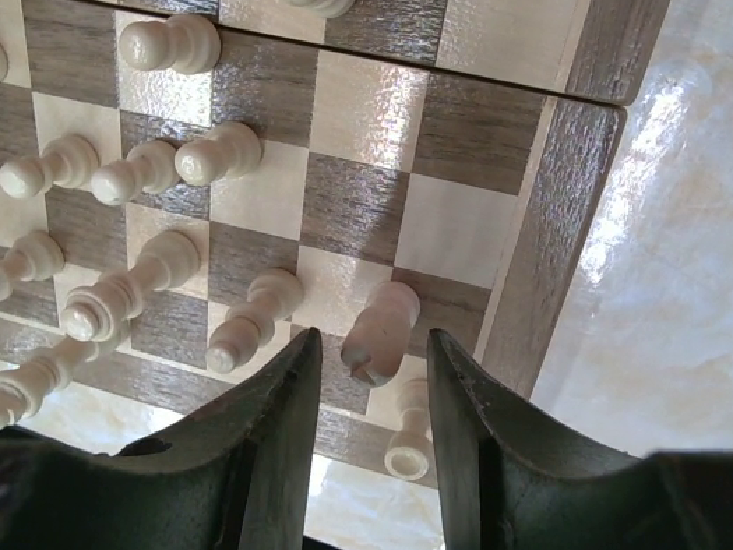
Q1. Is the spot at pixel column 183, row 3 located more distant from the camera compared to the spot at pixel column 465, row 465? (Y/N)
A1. Y

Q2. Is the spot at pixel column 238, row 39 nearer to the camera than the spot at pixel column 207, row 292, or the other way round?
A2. the spot at pixel column 238, row 39

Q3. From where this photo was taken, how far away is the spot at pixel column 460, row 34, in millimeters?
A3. 137 millimeters

